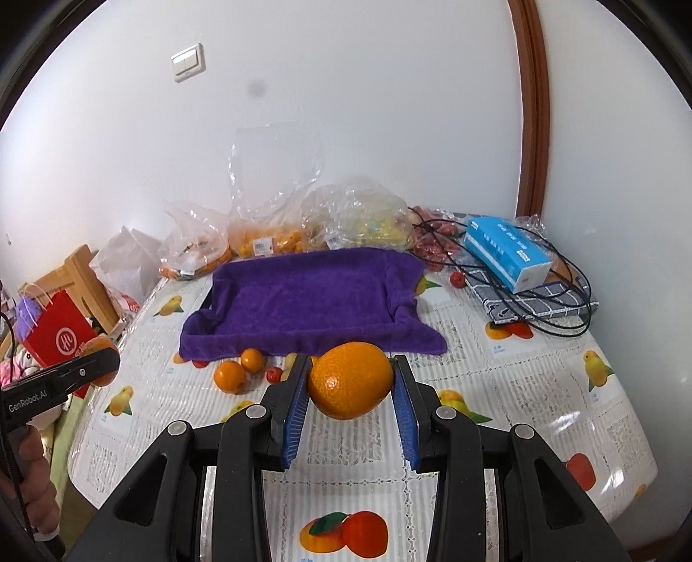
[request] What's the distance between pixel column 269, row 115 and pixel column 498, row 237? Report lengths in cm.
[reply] Roughly 52.7 centimetres
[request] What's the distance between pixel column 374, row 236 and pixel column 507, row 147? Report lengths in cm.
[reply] Roughly 42.6 centimetres
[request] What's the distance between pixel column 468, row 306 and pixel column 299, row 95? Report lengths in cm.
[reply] Roughly 53.4 centimetres
